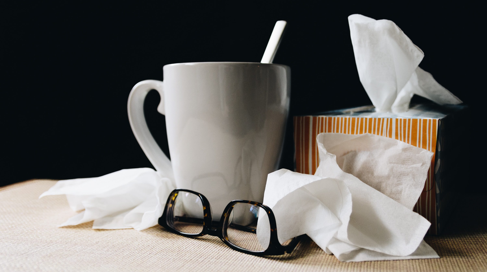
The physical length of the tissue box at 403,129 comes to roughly 5 inches.
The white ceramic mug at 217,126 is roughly 5 inches across.
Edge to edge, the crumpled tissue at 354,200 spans 4 inches.
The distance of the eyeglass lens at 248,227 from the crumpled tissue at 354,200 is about 3 inches.
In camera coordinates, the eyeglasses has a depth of 13 inches.
